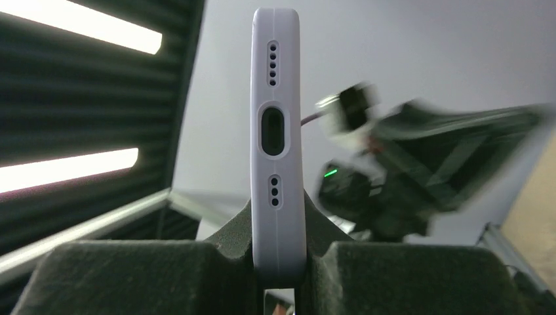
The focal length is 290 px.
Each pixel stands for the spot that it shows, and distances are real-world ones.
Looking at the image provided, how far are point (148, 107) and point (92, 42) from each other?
2.275ft

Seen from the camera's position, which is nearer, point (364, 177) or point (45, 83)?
point (364, 177)

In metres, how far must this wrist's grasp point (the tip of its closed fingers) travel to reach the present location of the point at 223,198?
0.825

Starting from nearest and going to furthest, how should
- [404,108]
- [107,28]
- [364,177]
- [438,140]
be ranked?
[438,140]
[404,108]
[364,177]
[107,28]

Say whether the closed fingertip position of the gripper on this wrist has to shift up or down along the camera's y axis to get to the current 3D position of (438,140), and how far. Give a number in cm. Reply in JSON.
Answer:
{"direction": "up", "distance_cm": 3.2}

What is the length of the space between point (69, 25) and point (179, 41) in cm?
106.7

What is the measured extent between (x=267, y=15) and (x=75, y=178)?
2.470m

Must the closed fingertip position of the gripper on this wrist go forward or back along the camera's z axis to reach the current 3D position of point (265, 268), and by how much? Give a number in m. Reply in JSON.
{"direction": "back", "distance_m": 0.103}

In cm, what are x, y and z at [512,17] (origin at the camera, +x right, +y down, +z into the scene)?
(47.6, -30.0, 58.4)

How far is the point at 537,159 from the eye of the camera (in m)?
0.612

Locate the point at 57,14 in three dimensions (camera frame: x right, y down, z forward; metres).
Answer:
(-1.499, -0.981, 1.866)

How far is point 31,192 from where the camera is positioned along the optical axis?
222.8cm

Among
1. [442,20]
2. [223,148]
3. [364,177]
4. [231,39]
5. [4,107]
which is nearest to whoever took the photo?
[364,177]

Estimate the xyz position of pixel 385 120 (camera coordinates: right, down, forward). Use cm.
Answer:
(9.3, -3.8, 25.9)

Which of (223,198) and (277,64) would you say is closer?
(277,64)

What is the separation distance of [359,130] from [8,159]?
2.567 metres

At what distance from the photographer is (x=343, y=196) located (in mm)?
320

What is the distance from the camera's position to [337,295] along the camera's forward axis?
3.1 cm

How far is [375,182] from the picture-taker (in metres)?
0.322

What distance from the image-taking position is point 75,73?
85.80 inches

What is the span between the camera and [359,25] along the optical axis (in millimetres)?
691

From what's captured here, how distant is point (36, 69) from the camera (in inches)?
77.65

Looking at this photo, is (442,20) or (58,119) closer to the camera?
(442,20)

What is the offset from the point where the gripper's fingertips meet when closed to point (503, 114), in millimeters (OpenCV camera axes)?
(141, -45, 28)

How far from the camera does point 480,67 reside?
62.0 cm

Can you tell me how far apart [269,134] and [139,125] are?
2.984m

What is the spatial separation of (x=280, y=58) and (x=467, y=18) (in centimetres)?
71.9
